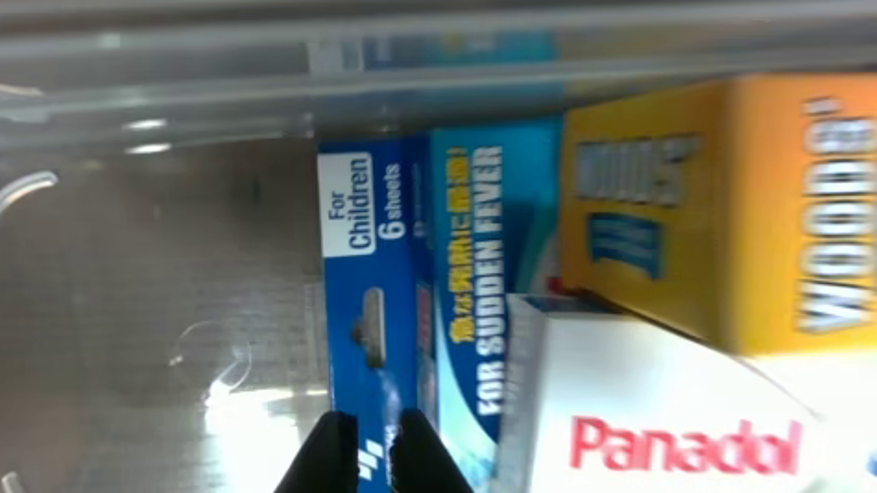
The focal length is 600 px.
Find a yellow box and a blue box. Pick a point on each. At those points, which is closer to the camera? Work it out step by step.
Yellow box: at (752, 183), depth ≈ 8.2 cm
Blue box: at (366, 183), depth ≈ 15.2 cm
Depths: 8.2 < 15.2
Closer to the camera: yellow box
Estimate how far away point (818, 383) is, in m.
0.118
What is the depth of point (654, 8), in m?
0.162
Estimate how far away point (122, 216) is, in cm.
15.3
